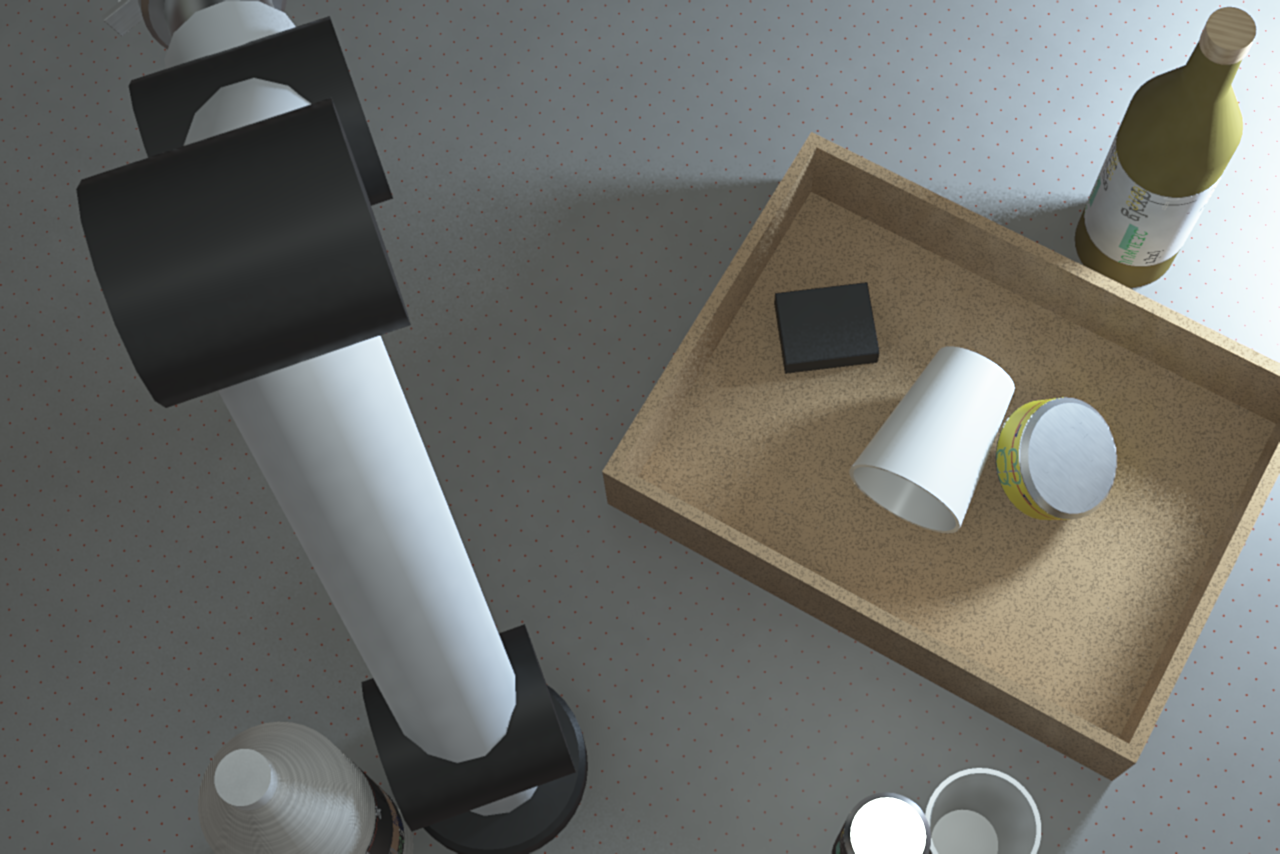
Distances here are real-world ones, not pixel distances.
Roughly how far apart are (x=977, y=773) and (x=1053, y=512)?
0.203m

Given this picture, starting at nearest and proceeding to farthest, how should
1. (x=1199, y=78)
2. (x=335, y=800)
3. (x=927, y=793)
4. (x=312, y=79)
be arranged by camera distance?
1. (x=312, y=79)
2. (x=335, y=800)
3. (x=1199, y=78)
4. (x=927, y=793)

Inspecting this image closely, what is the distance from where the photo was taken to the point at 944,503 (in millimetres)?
1260

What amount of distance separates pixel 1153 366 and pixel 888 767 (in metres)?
0.357

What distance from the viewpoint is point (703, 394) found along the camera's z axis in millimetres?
1373

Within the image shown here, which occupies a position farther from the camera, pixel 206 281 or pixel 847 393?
pixel 847 393

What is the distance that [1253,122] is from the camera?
1.435 meters

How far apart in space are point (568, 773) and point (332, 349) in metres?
0.447

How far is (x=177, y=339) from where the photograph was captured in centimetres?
71.6

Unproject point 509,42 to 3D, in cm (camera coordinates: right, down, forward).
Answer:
(-10.4, -30.5, 148.1)

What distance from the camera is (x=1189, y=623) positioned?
1231mm

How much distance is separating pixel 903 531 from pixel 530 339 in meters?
0.311

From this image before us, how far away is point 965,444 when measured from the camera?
1275mm

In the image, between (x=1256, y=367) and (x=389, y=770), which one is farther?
(x=1256, y=367)

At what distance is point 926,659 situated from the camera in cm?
125.4

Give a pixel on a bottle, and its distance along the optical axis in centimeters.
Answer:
(1167, 158), 121.4 centimeters

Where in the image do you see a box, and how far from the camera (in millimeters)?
(826, 327), 1365 millimeters

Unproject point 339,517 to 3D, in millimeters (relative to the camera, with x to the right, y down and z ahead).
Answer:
(-138, 42, 859)

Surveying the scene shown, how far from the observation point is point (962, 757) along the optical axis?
1281 mm
